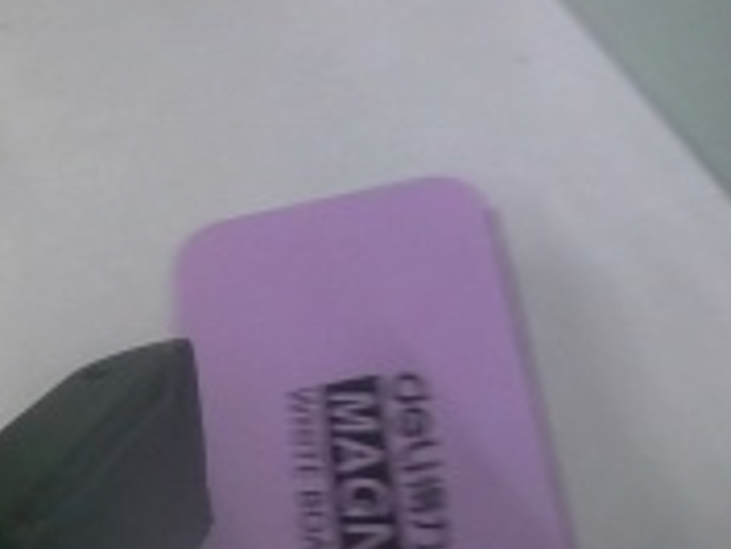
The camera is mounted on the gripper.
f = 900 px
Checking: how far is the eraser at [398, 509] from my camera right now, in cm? Around 11.5 centimeters.
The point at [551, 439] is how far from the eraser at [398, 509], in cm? My estimate is 4.0 centimeters.
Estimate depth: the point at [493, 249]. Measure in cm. It's roughly 13.2 centimeters from the lens.
